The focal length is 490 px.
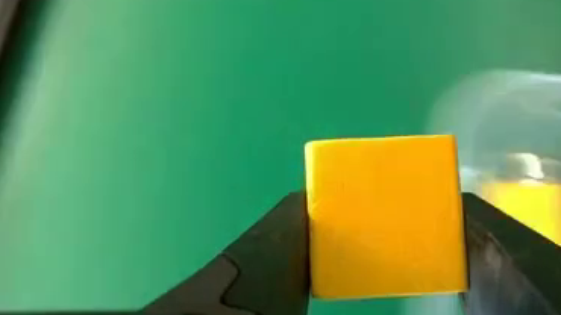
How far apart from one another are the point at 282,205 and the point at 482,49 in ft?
0.598

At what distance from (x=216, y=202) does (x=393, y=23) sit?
0.135 m

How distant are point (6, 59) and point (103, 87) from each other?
0.080m

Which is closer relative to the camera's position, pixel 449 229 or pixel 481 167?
pixel 449 229

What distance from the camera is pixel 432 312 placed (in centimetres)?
21.9

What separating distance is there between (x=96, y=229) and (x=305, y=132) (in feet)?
0.426

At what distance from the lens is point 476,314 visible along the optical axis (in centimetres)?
8.6

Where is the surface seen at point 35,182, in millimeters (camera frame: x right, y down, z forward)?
(-144, 14, 311)

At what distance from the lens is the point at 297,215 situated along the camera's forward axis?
0.307 feet

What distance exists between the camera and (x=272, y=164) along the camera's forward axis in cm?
26.3

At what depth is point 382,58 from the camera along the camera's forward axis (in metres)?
0.254

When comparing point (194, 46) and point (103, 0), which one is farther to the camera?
point (103, 0)

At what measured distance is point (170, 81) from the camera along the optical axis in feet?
0.971

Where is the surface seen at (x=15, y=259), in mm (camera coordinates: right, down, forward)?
(-150, 58, 304)

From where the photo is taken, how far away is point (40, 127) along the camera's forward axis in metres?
0.320

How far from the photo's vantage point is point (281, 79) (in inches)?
10.71

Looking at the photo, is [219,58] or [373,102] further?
[219,58]

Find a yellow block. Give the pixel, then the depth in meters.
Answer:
[381,217], 0.092 meters
